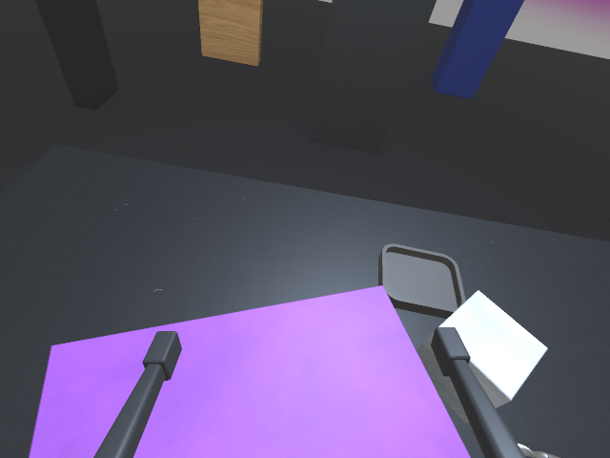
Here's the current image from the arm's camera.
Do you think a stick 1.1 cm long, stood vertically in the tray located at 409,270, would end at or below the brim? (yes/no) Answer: no
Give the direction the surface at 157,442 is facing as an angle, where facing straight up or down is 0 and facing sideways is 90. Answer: approximately 0°
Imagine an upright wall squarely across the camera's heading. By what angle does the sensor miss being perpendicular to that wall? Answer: approximately 44°
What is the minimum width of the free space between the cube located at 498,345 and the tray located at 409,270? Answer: approximately 0.5 cm
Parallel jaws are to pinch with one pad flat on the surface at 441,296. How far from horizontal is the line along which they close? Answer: approximately 90°
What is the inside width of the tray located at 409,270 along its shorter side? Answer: approximately 5.4 cm
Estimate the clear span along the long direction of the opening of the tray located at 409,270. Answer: approximately 6.3 cm
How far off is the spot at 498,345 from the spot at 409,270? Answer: approximately 10.2 cm
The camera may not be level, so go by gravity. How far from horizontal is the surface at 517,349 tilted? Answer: approximately 0°
